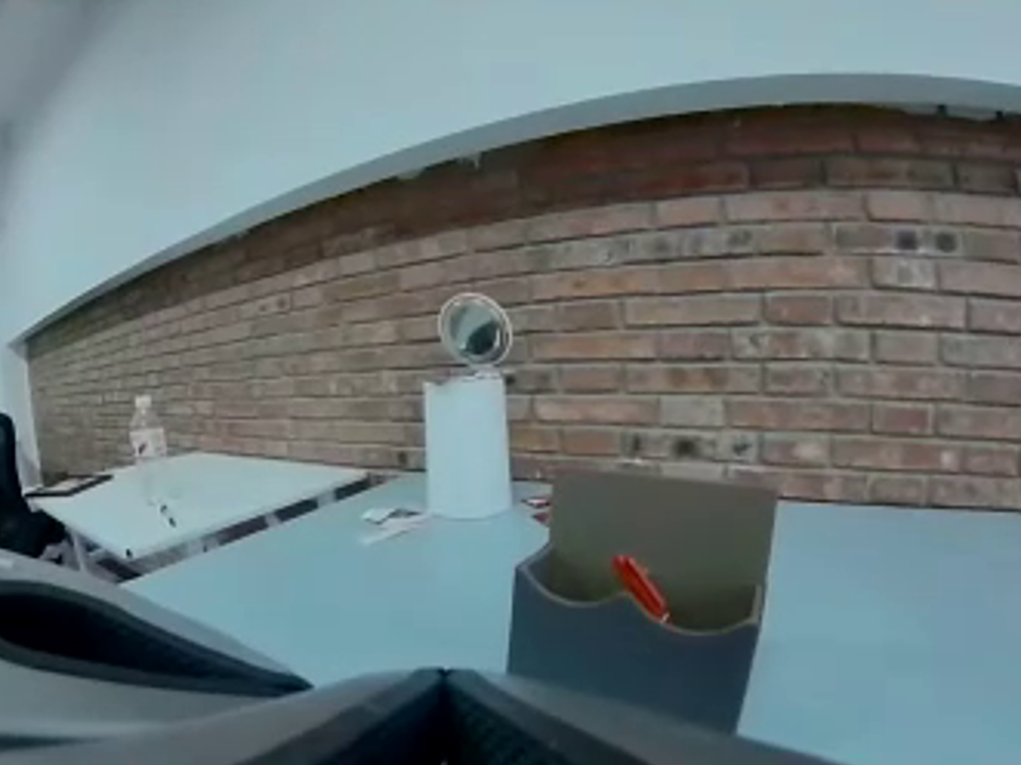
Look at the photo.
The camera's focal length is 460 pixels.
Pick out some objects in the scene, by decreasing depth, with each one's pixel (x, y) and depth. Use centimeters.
clear plastic bottle: [146, 436]; 84.5 cm
white table: [137, 516]; 80.1 cm
round mirror: [473, 328]; 76.7 cm
white cylinder: [467, 421]; 69.2 cm
gray storage box: [707, 547]; 27.3 cm

